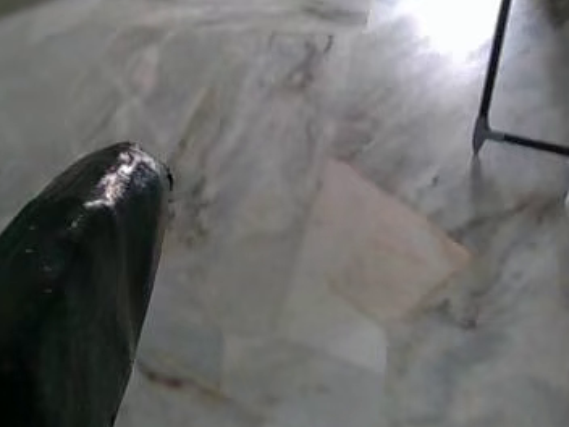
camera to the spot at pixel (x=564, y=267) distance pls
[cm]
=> 102.4
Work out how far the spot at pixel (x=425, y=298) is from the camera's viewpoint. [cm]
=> 101.0
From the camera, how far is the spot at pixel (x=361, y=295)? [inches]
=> 40.3
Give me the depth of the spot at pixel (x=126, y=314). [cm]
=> 8.9
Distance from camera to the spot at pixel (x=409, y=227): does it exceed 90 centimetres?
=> yes
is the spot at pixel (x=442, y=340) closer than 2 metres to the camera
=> yes
